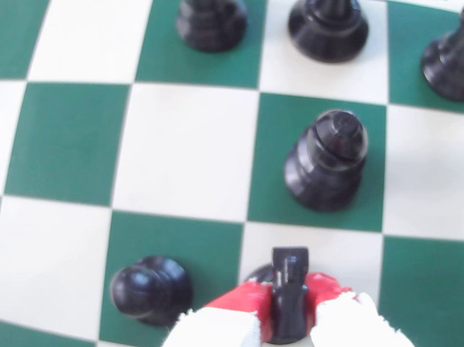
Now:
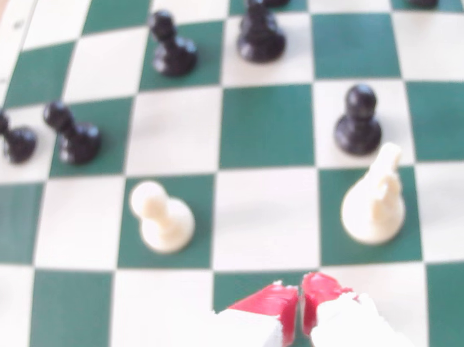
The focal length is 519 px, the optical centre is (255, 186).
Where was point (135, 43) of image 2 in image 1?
[90, 234]
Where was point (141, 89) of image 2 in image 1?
[105, 333]
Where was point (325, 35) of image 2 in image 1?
[404, 280]
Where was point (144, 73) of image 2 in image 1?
[107, 302]
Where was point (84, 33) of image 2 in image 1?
[9, 182]
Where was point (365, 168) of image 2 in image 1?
out of view
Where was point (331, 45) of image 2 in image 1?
[410, 303]
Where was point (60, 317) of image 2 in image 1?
out of view
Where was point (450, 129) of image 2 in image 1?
out of view
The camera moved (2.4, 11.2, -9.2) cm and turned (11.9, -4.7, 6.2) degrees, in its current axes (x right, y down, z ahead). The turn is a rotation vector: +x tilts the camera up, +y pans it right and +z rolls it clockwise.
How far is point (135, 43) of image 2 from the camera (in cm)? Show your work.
Same point in image 1: (90, 234)
Lens distortion: too large to triangulate
Depth by eye ≈ 22.4 cm
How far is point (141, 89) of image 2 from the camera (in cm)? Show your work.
Same point in image 1: (105, 333)
Lens distortion: too large to triangulate
Depth by eye ≈ 21.3 cm
